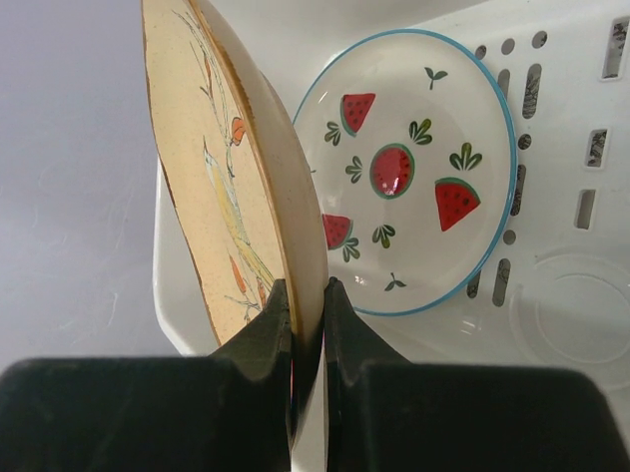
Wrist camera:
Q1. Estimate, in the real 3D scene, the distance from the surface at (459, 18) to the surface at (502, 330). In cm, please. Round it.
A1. roughly 20 centimeters

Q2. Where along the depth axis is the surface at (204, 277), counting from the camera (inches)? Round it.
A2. roughly 10 inches

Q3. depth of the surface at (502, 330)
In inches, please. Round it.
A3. roughly 10 inches

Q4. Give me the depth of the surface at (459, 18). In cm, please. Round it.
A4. roughly 26 centimeters

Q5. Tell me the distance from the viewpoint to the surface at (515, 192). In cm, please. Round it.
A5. roughly 24 centimeters

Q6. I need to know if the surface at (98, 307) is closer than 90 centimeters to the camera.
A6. yes

